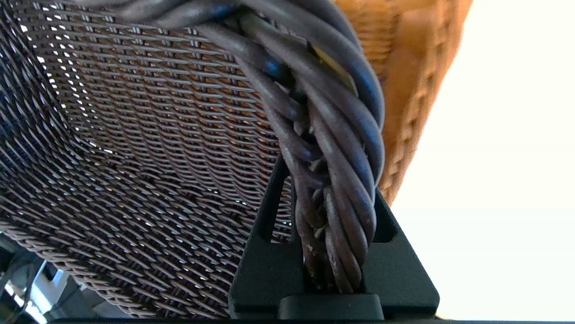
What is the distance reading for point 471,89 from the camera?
26.6 centimetres

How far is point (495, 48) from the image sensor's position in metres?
0.245

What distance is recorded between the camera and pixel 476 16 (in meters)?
0.240

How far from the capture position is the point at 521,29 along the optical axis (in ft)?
0.764

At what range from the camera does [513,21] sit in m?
0.232

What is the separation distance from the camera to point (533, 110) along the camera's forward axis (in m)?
0.254

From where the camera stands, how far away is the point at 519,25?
0.762 ft
